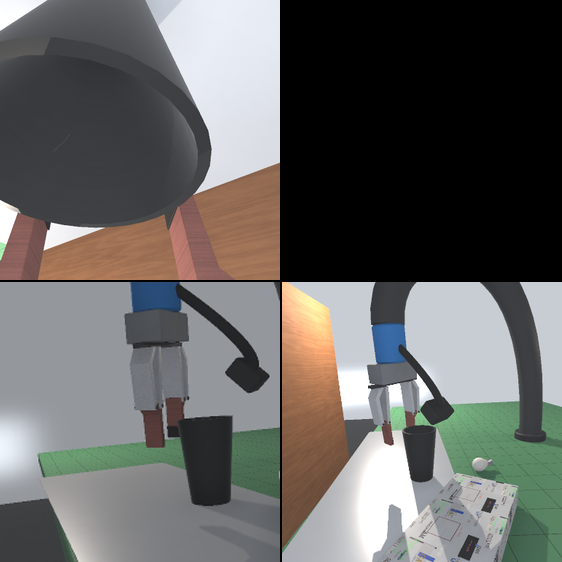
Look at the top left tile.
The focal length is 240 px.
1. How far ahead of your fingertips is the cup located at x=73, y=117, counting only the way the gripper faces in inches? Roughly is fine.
1
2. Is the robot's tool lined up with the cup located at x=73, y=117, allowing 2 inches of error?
Yes.
